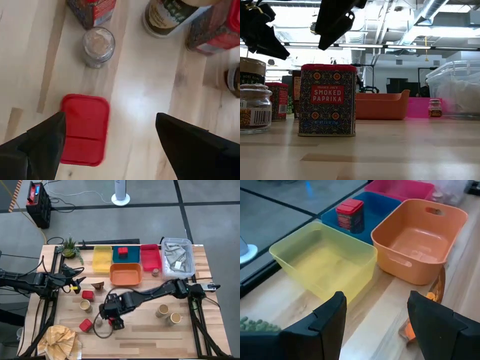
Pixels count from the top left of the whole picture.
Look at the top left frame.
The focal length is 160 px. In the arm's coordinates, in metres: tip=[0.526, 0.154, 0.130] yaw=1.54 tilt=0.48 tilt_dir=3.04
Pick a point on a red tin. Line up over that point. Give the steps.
Red tin: at (84, 128)
Going straight down, the gripper lands at: (105, 115)
Offset right in the picture ≈ -0.021 m
Offset up in the picture ≈ -0.013 m
Picture right, in the arm's axes = (cos(yaw), sin(yaw)) = (cos(1.54), sin(1.54)) = (0.031, 1.000)
Picture up, in the arm's axes = (-sin(yaw), cos(yaw)) = (-1.000, 0.031)
Move = offset right · picture right + offset up · picture up = -0.021 · (0.031, 1.000) + (-0.013) · (-1.000, 0.031) = (0.012, -0.021) m
New position = tip + move = (0.526, 0.154) + (0.012, -0.021) = (0.538, 0.133) m
Distance to move = √(0.012² + (-0.021)²) = 0.024 m
Lined up before moving (within 0.02 m)? 0.024 ≥ 0.02, so no
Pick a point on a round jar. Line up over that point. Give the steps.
Round jar: at (170, 14)
Going straight down, the gripper lands at: (105, 115)
Offset right in the picture ≈ 0.076 m
Offset up in the picture ≈ 0.115 m
Picture right, in the arm's axes = (cos(yaw), sin(yaw)) = (cos(1.54), sin(1.54)) = (0.031, 1.000)
Picture up, in the arm's axes = (-sin(yaw), cos(yaw)) = (-1.000, 0.031)
Move = offset right · picture right + offset up · picture up = 0.076 · (0.031, 1.000) + 0.115 · (-1.000, 0.031) = (-0.113, 0.080) m
New position = tip + move = (0.526, 0.154) + (-0.113, 0.080) = (0.413, 0.234) m
Distance to move = √((-0.113)² + 0.080²) = 0.138 m
Lined up before moving (within 0.02 m)? 0.138 ≥ 0.02, so no
